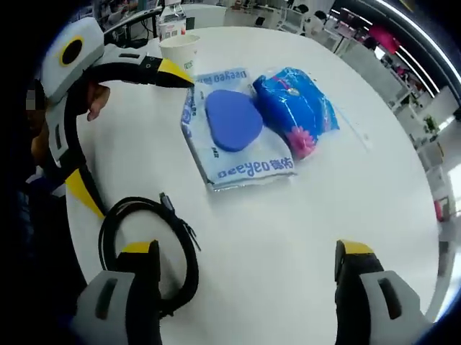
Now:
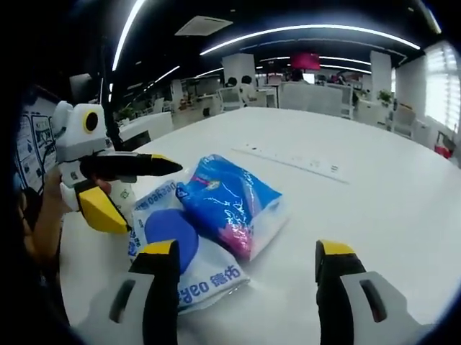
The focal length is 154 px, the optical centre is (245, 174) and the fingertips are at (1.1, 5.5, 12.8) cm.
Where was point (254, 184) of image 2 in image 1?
[329, 110]
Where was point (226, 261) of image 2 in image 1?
[284, 152]
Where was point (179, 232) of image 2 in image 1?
[246, 115]
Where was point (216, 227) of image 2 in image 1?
[290, 124]
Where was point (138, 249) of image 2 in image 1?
[193, 118]
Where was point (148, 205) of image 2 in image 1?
[211, 82]
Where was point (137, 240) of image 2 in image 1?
[194, 109]
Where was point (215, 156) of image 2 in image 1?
[301, 72]
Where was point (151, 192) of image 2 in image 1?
[219, 72]
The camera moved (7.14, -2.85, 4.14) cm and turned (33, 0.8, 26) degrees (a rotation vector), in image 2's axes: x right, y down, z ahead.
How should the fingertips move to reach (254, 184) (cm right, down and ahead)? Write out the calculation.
Same point in image 1: (329, 110)
Lens distortion: too large to triangulate
Depth by eye ≈ 15.1 cm
Right of the camera = (x - centre x) · depth / focal length = (254 - 245) · 15.1 / 154 = 0.9 cm
Down from the camera = (y - centre y) · depth / focal length = (184 - 174) · 15.1 / 154 = 1.0 cm
From the fingertips = (right, down, depth) - fingertips = (0.9, 1.0, 15.1) - (1.1, 5.5, 12.8) = (-0.2, -4.5, 2.3) cm
Between the fingers? no
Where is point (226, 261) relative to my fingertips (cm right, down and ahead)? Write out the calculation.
Same point in image 1: (284, 152)
Lens distortion: noticeable, but triangulation still works here
Corrected for the turn = (284, 152) rotated by (-33, -0.8, -26) degrees = (290, 226)
Shift in x = 290 - 226 = 64 px
Pixels from centre = 290 - 245 = 45 px
Depth = (focal length · move right - pixels from centre · move ahead) / shift = (154 · 7.14 - 45 · 4.14) / 64 = (1099.56 - 186.3) / 64 = 913.26 / 64 = 14.3 cm
Right of the camera ≈ -2.0 cm
Down from the camera ≈ 9.2 cm
From the fingertips = (right, down, depth) - fingertips = (-2.0, 9.2, 14.3) - (1.1, 5.5, 12.8) = (-3.1, 3.7, 1.5) cm
Between the fingers? no
